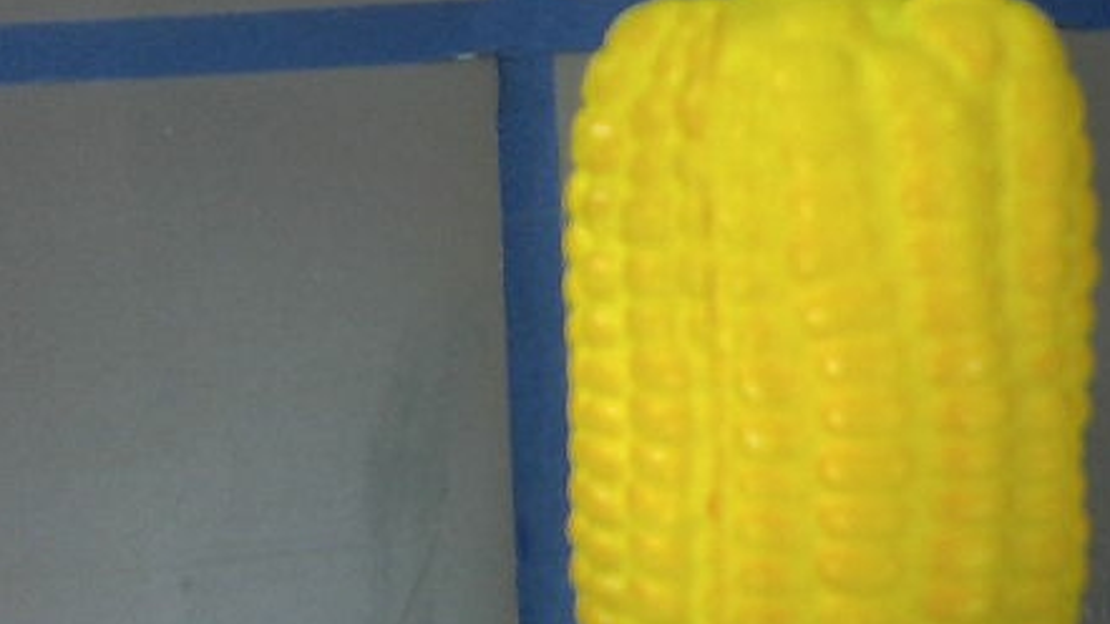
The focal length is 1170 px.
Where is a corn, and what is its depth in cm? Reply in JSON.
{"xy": [831, 260], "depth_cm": 9.3}
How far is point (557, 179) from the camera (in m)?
0.20
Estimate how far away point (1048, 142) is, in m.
0.10
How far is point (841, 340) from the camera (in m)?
0.09
